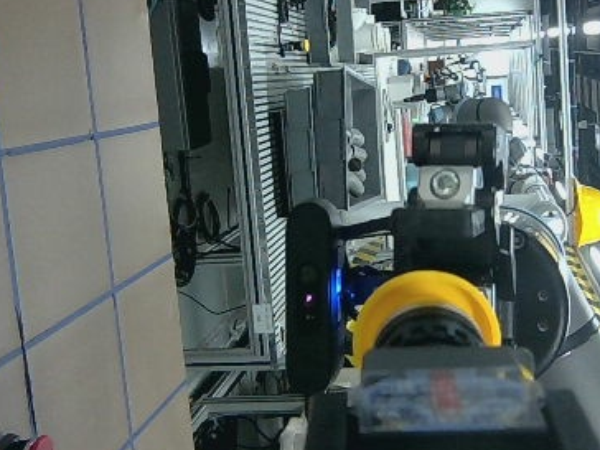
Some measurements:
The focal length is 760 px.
Relative to the camera, point [27, 98] sits at a depth of 101.6 centimeters.
Relative to the camera, point [99, 414] sits at a depth of 118.7 centimeters.
Relative to the camera, point [50, 119] sits at a depth of 106.7 centimeters.
Relative to the camera, point [71, 279] sits at a depth of 111.5 centimeters.
Relative to the camera, point [450, 394] sits at a depth of 14.3 centimeters.
